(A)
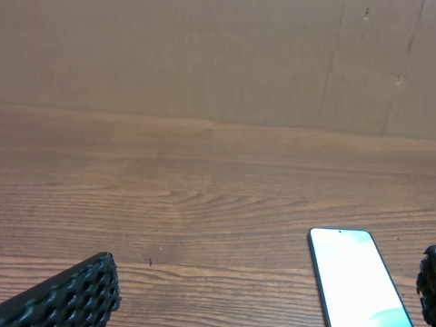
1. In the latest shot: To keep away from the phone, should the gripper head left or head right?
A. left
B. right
A
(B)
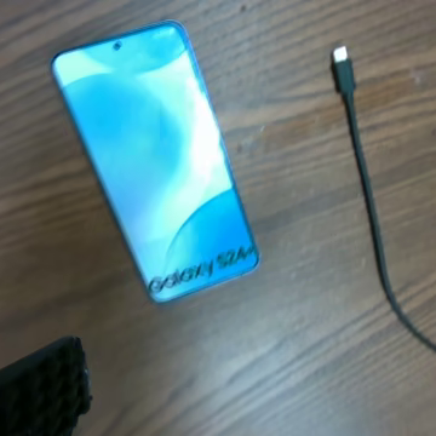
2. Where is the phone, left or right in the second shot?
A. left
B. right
A
